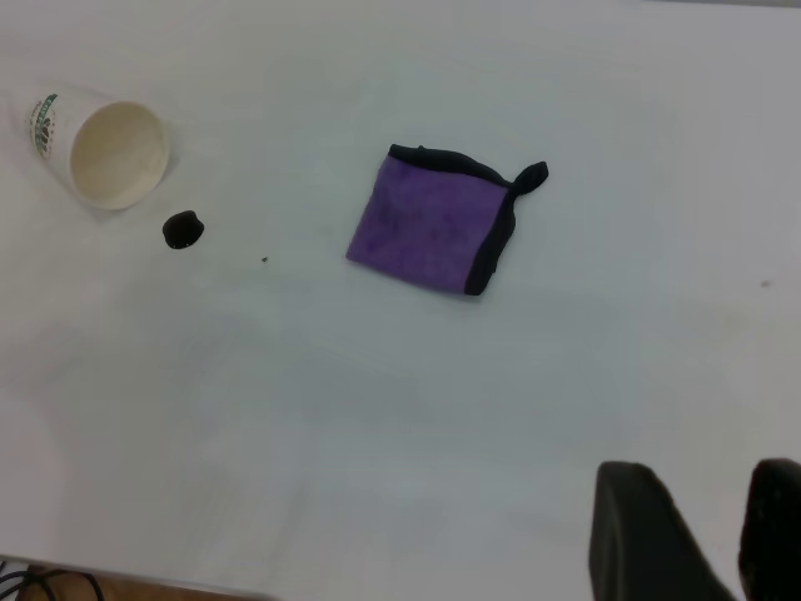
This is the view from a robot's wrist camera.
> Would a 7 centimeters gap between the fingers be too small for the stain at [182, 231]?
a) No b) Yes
a
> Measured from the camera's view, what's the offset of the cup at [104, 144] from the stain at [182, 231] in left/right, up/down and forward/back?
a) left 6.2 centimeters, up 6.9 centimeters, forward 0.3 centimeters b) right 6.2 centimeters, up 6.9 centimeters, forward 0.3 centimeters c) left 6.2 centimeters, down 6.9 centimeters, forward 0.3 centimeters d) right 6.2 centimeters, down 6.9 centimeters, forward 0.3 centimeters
a
